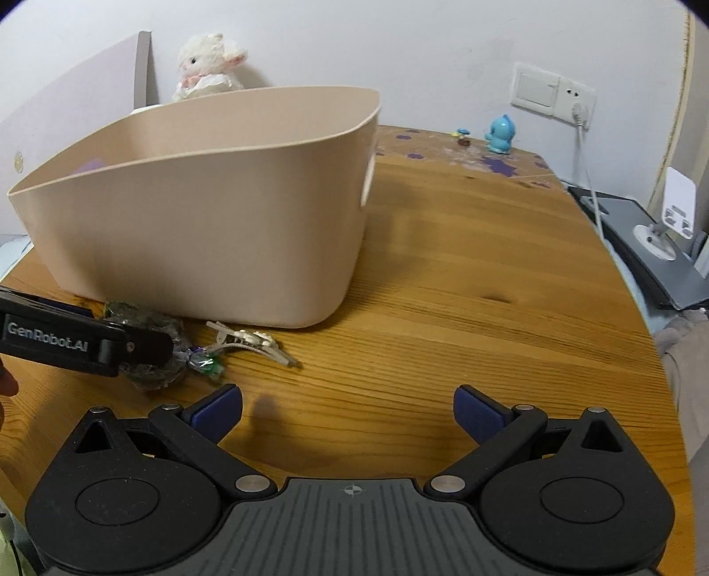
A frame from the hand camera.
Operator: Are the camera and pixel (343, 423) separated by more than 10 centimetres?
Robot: yes
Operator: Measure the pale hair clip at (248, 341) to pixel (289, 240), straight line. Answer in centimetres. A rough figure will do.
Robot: 7
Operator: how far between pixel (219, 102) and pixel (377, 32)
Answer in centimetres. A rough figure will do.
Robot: 38
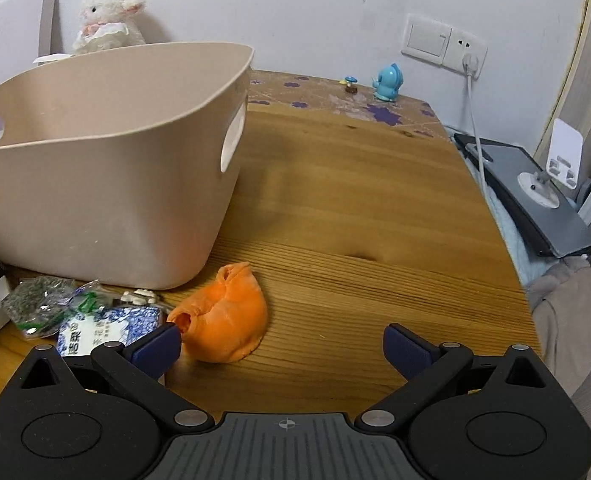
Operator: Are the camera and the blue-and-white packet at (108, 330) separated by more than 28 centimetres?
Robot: no
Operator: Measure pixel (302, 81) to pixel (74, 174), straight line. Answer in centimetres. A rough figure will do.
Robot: 52
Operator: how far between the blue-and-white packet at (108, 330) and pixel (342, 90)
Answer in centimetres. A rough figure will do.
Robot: 53
